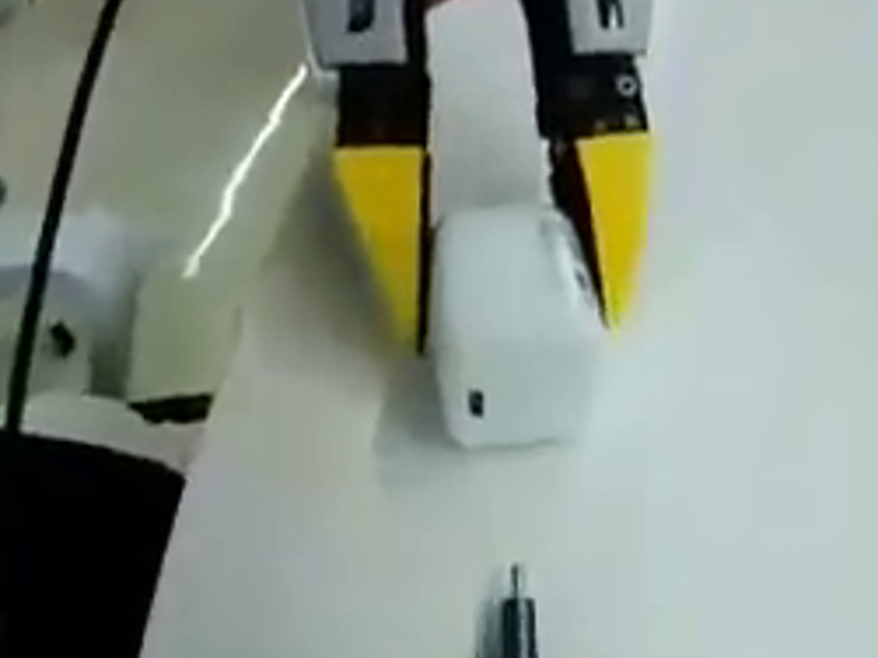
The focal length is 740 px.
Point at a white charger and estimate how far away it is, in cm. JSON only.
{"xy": [515, 330], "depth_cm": 14.7}
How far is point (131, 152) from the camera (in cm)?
182.8
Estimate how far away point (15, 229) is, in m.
0.376
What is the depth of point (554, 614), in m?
0.140
